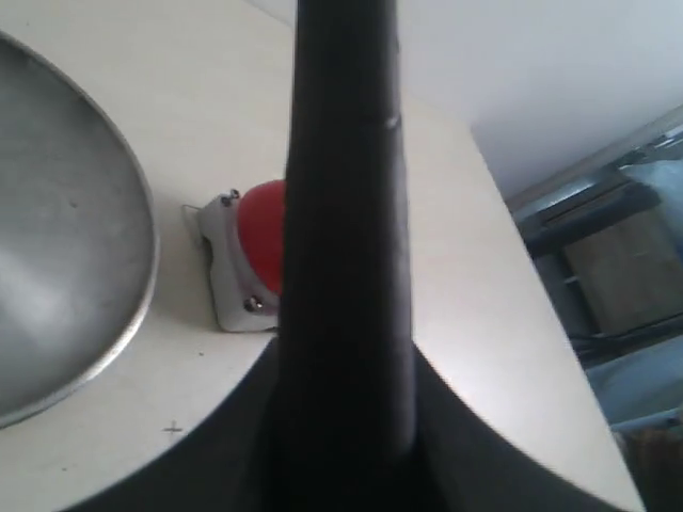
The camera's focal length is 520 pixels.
What's nearer the camera in this picture, the point at (554, 145) or the point at (660, 366)? The point at (554, 145) sits closer.
What is the depth value of the point at (534, 51) in mm? Maybe 795 mm.
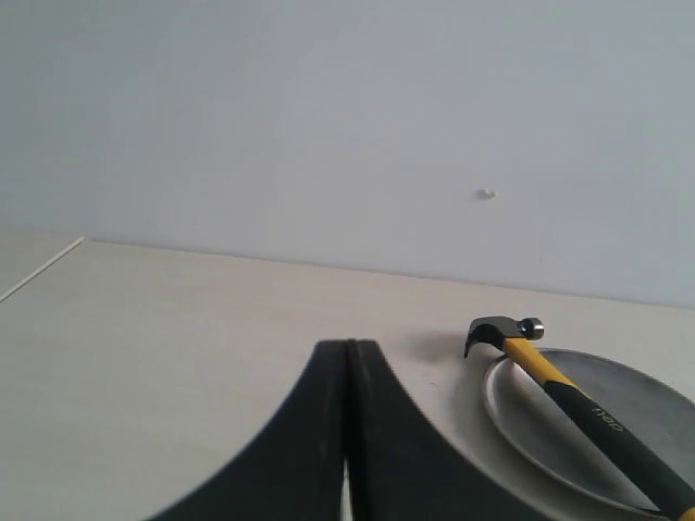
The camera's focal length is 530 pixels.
What is the depth value of the point at (278, 283) in mm? Maybe 670 mm.
